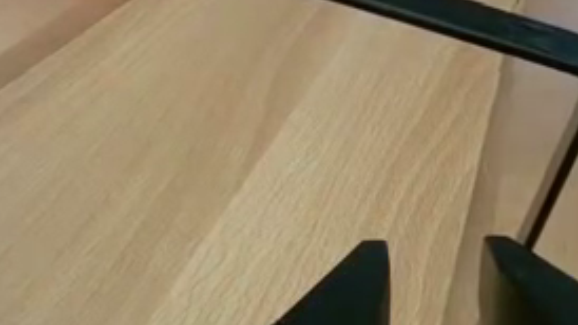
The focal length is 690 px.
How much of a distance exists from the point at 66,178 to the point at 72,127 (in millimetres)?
31

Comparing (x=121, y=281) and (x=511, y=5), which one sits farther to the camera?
(x=511, y=5)

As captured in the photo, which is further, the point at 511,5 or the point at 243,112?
the point at 511,5

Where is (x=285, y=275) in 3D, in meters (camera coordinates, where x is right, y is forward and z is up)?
(-0.001, 0.236, -0.039)

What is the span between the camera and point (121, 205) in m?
0.25

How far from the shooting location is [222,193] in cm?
26.4

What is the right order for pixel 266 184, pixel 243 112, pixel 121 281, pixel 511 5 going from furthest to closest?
pixel 511 5
pixel 243 112
pixel 266 184
pixel 121 281

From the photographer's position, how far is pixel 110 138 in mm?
282

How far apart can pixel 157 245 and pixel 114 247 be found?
14 millimetres

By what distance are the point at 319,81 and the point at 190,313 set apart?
156 mm

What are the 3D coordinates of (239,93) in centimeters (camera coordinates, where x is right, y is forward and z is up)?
(-2.2, 31.9, 3.2)

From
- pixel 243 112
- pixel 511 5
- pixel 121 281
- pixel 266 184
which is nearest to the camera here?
pixel 121 281

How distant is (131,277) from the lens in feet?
0.75

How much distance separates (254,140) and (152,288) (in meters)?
0.09

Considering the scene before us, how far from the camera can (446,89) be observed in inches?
13.86

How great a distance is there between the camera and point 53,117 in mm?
286

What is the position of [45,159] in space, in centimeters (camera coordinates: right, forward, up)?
(-9.0, 26.6, 0.1)

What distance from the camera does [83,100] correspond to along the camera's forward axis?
29.8 centimetres

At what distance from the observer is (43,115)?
0.29 m

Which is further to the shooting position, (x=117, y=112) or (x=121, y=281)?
(x=117, y=112)

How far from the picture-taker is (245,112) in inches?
12.12

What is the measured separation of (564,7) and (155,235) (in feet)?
1.47

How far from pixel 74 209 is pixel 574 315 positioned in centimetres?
20.4
